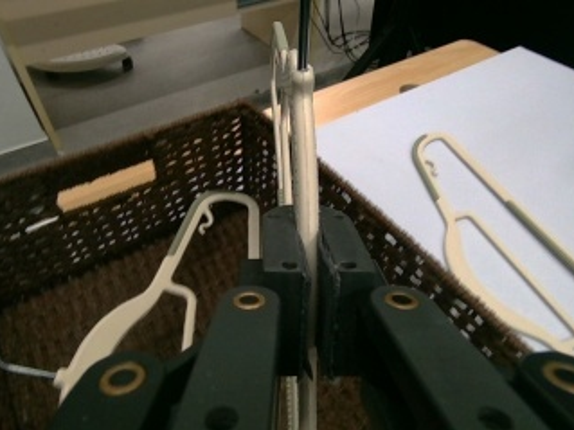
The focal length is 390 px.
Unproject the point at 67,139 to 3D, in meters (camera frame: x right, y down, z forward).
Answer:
(-0.830, -0.286, 1.422)

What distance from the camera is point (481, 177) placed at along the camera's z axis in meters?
0.47

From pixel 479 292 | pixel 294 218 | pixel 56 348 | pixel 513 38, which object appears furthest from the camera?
pixel 513 38

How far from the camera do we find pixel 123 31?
128.3 centimetres

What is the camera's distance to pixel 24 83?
116.8 centimetres

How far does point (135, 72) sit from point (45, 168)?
1714 mm

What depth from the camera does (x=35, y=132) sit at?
126.2 cm

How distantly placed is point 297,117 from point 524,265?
37.9cm

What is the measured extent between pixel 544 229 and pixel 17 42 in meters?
1.37

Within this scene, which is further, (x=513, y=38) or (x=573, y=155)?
(x=513, y=38)

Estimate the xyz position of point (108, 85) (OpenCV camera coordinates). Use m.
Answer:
(-0.791, -0.575, 1.682)

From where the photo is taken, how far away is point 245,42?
204.2cm

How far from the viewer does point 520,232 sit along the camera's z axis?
16.40 inches

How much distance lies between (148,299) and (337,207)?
148mm

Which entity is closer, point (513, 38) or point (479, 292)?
point (479, 292)

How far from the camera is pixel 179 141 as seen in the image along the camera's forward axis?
324 mm

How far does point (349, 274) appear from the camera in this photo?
0.261ft
